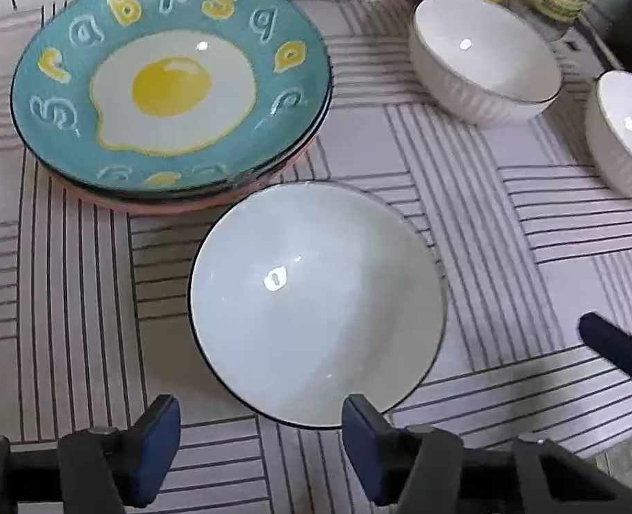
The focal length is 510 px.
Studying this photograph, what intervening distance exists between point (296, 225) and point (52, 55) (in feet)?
0.683

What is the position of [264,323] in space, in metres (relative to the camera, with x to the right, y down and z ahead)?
(-0.026, 0.033, 0.260)

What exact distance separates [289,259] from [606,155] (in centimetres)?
26.0

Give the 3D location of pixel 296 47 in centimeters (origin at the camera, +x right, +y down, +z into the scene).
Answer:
(-1.0, -14.0, 32.6)

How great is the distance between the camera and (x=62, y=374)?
0.251 metres

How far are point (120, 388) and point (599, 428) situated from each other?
29.7cm

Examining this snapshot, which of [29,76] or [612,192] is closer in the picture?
[29,76]

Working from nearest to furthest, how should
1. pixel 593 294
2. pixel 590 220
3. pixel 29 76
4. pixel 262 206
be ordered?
1. pixel 262 206
2. pixel 29 76
3. pixel 593 294
4. pixel 590 220

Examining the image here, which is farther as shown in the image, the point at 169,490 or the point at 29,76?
the point at 29,76

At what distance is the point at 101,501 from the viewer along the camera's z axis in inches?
2.70

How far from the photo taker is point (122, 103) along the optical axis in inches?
11.94

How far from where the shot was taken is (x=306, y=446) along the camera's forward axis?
0.257 metres

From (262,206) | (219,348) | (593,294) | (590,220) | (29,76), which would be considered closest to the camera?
(219,348)

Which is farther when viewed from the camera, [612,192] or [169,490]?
[612,192]

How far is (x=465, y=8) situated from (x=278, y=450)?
1.142 ft

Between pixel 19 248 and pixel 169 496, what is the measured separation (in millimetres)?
173

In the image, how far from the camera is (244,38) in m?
0.341

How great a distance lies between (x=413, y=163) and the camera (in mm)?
350

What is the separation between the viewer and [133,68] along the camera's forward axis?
0.318 metres

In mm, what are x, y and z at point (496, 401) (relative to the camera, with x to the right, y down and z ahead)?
(109, 83, 284)

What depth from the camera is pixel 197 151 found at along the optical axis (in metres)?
0.296

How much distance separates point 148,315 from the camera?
0.274 meters

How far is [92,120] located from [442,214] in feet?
0.768
